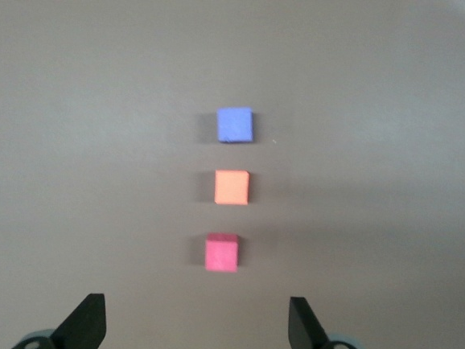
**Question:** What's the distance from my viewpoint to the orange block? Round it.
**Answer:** about 23 inches

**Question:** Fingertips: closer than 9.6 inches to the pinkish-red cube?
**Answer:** no

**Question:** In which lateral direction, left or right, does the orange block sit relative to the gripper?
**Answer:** right

